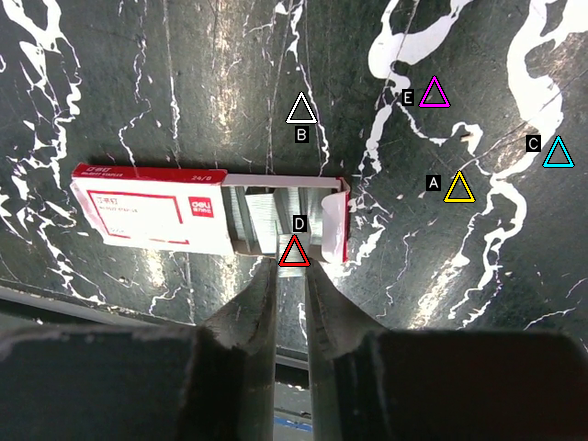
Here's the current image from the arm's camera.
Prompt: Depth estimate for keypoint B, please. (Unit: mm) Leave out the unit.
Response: 127

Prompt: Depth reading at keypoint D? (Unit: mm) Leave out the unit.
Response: 148

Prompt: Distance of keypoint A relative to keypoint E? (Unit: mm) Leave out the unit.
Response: 39

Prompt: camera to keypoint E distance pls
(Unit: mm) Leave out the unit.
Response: 115

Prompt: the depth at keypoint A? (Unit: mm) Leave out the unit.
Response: 135

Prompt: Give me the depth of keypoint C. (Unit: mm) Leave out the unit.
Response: 120

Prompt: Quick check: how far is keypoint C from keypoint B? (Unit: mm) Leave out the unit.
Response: 88

